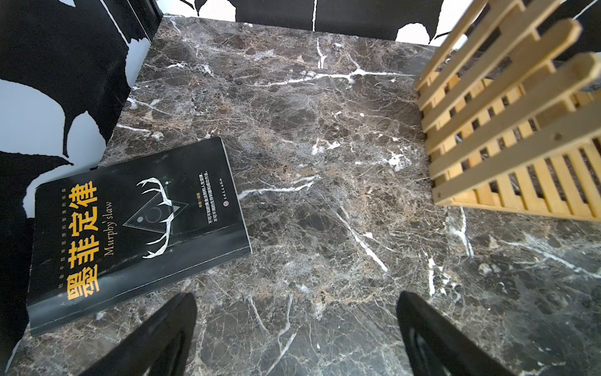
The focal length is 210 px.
For the black book located at x=130, y=228 versus the rack located at x=507, y=130 in the camera frame, the vertical direction is down.
The horizontal direction the rack located at x=507, y=130 must move in the image to reach the black book located at x=130, y=228 is left.
